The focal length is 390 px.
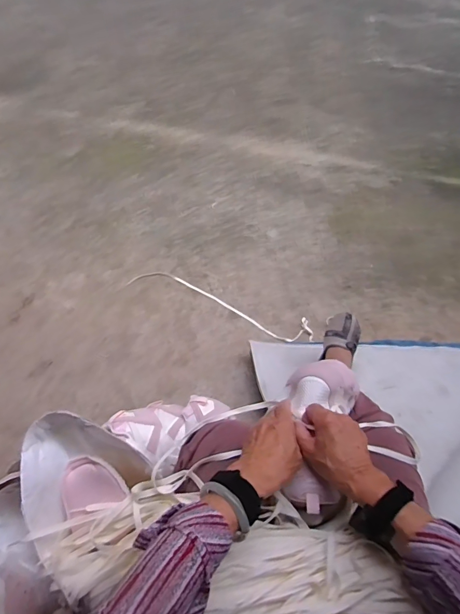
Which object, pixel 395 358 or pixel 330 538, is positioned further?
pixel 395 358

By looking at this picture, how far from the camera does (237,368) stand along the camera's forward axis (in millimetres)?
1068

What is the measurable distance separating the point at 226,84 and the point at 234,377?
173.6cm

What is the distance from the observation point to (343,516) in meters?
0.511

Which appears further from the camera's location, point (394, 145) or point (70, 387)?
point (394, 145)

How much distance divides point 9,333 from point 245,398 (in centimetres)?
70.1

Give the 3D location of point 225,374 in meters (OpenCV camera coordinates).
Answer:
(-0.012, 0.183, 1.050)

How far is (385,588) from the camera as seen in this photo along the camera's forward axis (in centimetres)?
42.4

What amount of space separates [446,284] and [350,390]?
2.958 feet

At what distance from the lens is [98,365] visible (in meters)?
1.054

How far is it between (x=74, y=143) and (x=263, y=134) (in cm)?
85.8

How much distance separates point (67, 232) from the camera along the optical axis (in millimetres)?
1386

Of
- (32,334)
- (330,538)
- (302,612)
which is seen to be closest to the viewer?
(302,612)

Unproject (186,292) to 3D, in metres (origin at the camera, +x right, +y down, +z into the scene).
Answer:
(-0.136, -0.046, 1.230)

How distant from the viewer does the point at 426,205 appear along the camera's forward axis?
1652mm

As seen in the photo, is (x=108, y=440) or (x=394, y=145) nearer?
(x=108, y=440)

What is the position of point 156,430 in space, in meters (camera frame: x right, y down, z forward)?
(-0.140, 0.237, 0.742)

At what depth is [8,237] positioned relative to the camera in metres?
1.365

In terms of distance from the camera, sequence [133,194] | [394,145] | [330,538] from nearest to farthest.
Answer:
[330,538]
[133,194]
[394,145]

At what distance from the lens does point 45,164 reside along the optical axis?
163.3cm

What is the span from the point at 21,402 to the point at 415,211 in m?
1.611

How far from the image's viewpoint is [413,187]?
1638 millimetres

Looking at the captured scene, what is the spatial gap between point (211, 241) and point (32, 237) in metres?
0.627
